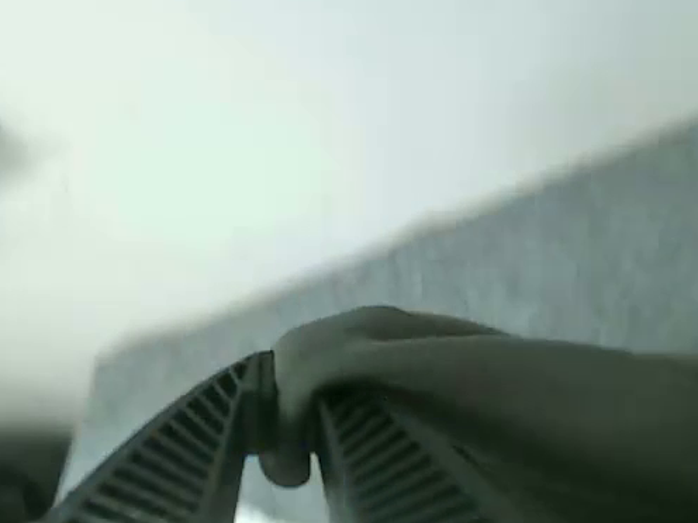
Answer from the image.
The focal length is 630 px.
What's the as-the-crow-flies distance from point column 38, row 290 to point column 391, row 501?
A: 0.289m
B: 2.423m
C: 1.193m
D: 0.587m
D
What depth would a depth sensor at the camera report for point column 38, row 290?
A: 0.865m
B: 0.593m
B
Tell me the distance from the viewpoint to point column 103, row 519.
A: 0.056m
B: 0.084m
B
the depth at point column 227, row 385?
A: 0.076m
B: 0.122m
B
Say which is more distant from the camera: point column 128, row 356 or point column 400, row 512.
A: point column 400, row 512
B: point column 128, row 356
B
